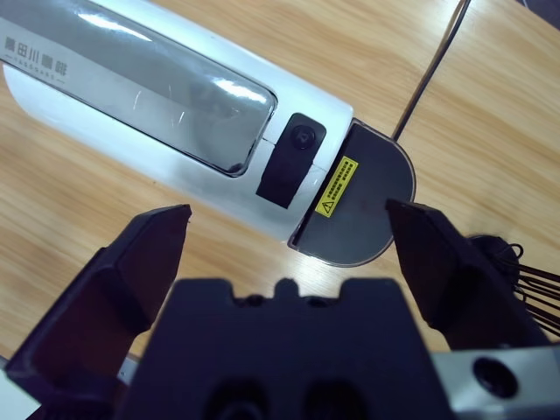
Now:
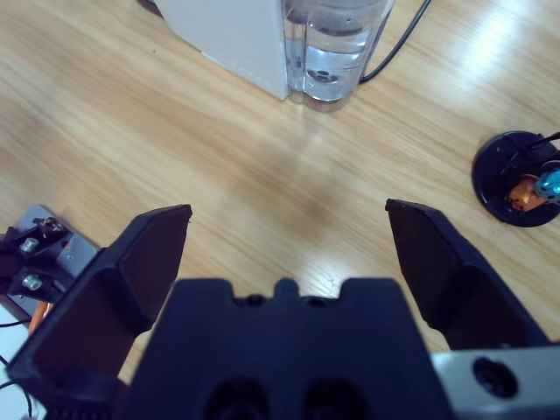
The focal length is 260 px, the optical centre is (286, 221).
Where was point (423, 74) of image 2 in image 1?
hidden
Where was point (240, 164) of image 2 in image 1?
[250, 282]
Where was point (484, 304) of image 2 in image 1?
on the gripper
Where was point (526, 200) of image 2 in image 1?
hidden
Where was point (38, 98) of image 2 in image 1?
[47, 234]
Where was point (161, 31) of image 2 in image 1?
hidden
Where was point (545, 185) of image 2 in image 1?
hidden
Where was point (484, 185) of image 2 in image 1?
hidden
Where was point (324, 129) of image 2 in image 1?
hidden
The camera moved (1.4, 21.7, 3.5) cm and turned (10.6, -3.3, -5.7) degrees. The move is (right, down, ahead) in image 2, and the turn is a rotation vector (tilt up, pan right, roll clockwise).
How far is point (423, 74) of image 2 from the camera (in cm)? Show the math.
Same point in image 1: hidden, so can't triangulate
Estimated depth ≈ 31.4 cm
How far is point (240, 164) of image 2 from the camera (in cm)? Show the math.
Same point in image 1: (250, 282)
Lens distortion: small
With the camera's turn undone = (250, 282) rotated by (-10.6, 3.3, 5.7) degrees = (255, 331)
Parallax in y = 331 - 164 = 167 px
Pixels from centre = 331 - 221 = 110 px
Depth = (focal length × move down - pixels from centre × move ahead) / parallax = (260 × 21.7 - 110 × 3.5) / 167 = (5642 - 385) / 167 = 5257 / 167 = 31.5 cm
